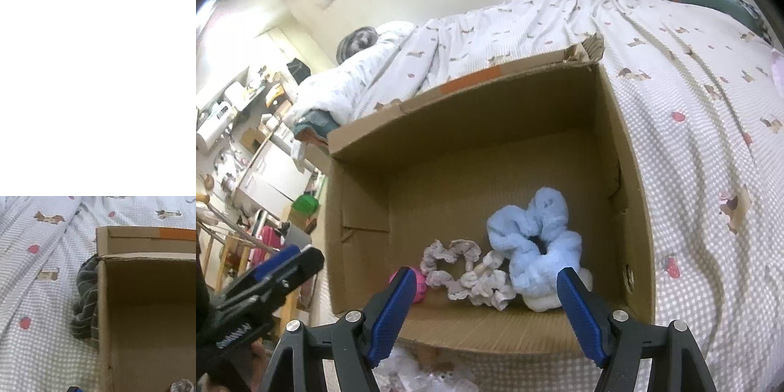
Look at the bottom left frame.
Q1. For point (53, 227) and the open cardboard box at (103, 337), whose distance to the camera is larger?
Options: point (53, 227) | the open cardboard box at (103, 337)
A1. point (53, 227)

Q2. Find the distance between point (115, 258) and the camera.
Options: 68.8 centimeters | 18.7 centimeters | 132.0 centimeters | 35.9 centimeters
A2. 18.7 centimeters

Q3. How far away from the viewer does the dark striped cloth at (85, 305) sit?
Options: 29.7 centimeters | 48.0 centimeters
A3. 29.7 centimeters

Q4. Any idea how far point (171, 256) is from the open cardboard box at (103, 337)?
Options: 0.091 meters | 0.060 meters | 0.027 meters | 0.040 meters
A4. 0.091 meters

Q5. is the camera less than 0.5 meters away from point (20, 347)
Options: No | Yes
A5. Yes

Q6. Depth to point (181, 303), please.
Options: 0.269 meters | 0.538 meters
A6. 0.269 meters

